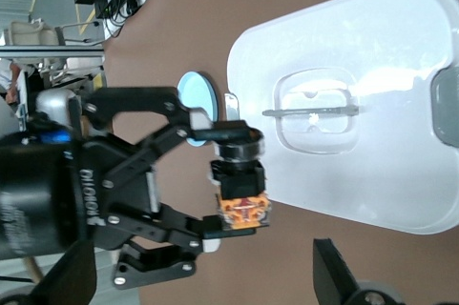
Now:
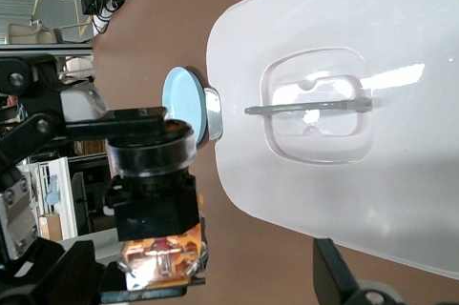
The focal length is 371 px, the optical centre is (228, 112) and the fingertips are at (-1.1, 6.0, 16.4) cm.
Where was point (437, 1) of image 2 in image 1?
[403, 41]
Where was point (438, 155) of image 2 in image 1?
[402, 147]
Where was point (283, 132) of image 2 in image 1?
[291, 129]
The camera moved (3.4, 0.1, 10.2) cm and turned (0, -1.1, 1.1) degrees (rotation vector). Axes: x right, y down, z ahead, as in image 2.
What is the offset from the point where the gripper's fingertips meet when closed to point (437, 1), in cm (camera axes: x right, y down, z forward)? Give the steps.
Match in image 1: (403, 41)
Lens distortion: small
Without the rotation = (403, 41) rotated by (0, 1.1, -1.1) degrees = (410, 37)
Parallax in y = 37 - 1 = 36 px
Pixels from centre = 37 - 112 = -75 px
Depth = (focal length · move down - pixels from centre · move ahead) / parallax = (371 · 0.1 - (-75) · 10.2) / 36 = (37.1 - (-765)) / 36 = 802.1 / 36 = 22.3 cm
Right of the camera = (x - centre x) · depth / focal length = (437 - 228) · 22.3 / 371 = 12.6 cm
Down from the camera = (y - centre y) · depth / focal length = (1 - 112) · 22.3 / 371 = -6.7 cm
From the fingertips = (right, down, depth) - fingertips = (12.6, -6.7, 22.3) - (-1.1, 6.0, 16.4) = (13.7, -12.7, 5.9) cm
Would closing now pinch that exact spot? no
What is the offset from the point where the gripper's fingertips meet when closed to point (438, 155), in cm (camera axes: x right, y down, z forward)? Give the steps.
Match in image 1: (402, 147)
Lens distortion: small
Without the rotation = (402, 147) rotated by (0, 1.1, -1.1) degrees = (411, 144)
Parallax in x = 411 - 438 = -27 px
Pixels from centre = 411 - 228 = 183 px
Depth = (focal length · move right - pixels from centre · move ahead) / parallax = (371 · 3.4 - 183 · 10.2) / (-27) = (1261.4 - 1866.6) / (-27) = -605.2 / (-27) = 22.4 cm
Right of the camera = (x - centre x) · depth / focal length = (438 - 228) · 22.4 / 371 = 12.7 cm
Down from the camera = (y - centre y) · depth / focal length = (155 - 112) · 22.4 / 371 = 2.6 cm
From the fingertips = (right, down, depth) - fingertips = (12.7, 2.6, 22.4) - (-1.1, 6.0, 16.4) = (13.8, -3.4, 6.0) cm
Would closing now pinch that exact spot? no
